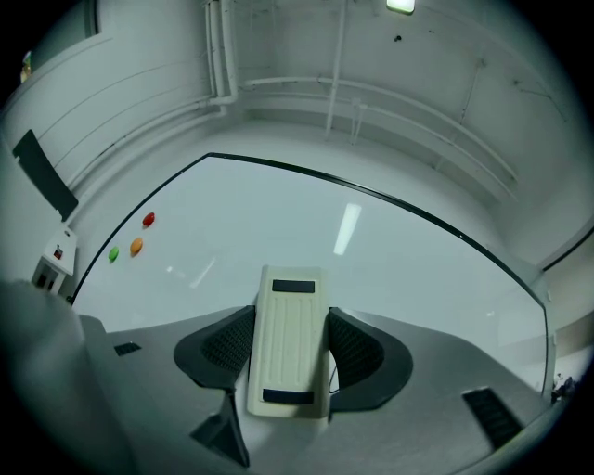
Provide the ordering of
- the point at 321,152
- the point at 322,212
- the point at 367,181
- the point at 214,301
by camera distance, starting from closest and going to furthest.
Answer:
the point at 214,301 → the point at 322,212 → the point at 367,181 → the point at 321,152

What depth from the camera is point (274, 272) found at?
0.336 feet

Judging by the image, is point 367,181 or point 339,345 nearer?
point 339,345

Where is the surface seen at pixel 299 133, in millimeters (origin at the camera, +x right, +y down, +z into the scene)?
(26, -1145, 1344)

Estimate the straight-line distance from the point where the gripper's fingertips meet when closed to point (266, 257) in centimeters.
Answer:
5.9

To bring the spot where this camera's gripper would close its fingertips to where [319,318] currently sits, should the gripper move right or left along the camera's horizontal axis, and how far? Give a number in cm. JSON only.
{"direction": "right", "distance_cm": 2.3}

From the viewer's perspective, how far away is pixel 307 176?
0.243 meters

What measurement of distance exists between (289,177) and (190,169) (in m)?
0.281

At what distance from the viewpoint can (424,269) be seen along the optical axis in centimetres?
13.4

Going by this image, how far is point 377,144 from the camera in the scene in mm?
1343

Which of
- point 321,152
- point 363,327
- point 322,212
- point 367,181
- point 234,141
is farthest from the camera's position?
point 234,141

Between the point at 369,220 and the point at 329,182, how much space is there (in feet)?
0.326

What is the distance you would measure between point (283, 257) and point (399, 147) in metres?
2.058

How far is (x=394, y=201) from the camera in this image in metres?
0.203

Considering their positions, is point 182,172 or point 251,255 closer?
point 251,255

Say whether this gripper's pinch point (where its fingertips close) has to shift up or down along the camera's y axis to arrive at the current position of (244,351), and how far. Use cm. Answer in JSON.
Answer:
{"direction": "down", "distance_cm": 2.1}

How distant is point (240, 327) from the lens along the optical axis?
0.073 m

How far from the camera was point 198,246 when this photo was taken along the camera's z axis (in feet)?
0.522

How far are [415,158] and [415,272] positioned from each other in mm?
2011

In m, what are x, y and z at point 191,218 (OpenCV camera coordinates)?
(-0.165, -0.029, 0.189)

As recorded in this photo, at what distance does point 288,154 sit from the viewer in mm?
1005

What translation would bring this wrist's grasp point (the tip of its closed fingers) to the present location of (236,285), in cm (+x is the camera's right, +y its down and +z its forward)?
(-5.5, -0.4, 2.5)

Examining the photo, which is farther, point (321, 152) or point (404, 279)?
point (321, 152)

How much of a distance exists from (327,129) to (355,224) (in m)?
1.426

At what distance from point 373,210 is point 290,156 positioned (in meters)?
0.996

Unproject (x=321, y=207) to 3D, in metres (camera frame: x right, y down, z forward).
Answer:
(0.035, -0.042, 0.195)

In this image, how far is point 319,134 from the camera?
135.5 cm
